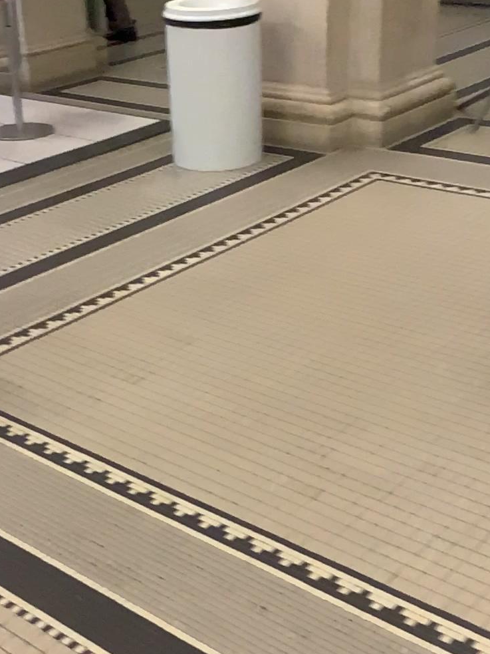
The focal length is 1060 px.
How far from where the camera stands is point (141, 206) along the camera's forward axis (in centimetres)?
470

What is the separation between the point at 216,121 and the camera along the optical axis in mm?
5007

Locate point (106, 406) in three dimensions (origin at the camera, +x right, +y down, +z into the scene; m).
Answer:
(-0.40, 0.23, 3.03)

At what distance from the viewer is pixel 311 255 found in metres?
4.09

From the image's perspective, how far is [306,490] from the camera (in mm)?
2614

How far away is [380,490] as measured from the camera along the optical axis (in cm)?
261

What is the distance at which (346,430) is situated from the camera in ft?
9.43

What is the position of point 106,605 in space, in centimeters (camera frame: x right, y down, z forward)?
(-29, 59, 222)

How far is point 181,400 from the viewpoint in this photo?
305 cm

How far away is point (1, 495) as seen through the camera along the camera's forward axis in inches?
103

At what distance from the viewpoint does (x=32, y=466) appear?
2.75 m

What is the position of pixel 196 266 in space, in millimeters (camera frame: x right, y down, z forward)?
(-184, -229, 4037)
